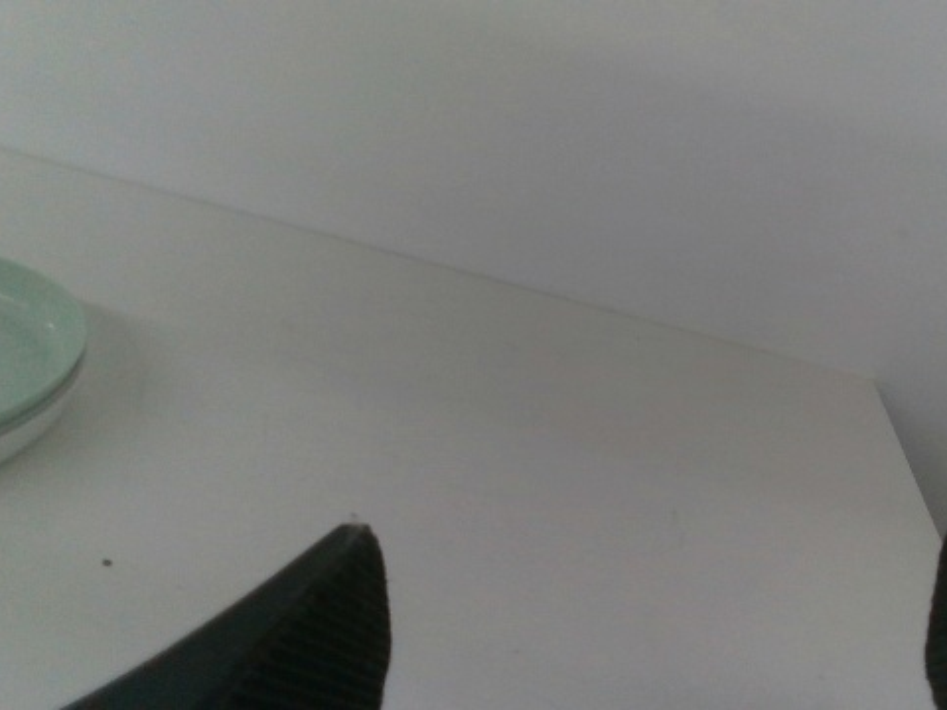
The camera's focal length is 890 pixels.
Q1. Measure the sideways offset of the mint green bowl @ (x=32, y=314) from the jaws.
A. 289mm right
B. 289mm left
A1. B.

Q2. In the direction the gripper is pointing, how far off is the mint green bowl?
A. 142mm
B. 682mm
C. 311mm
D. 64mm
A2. C.

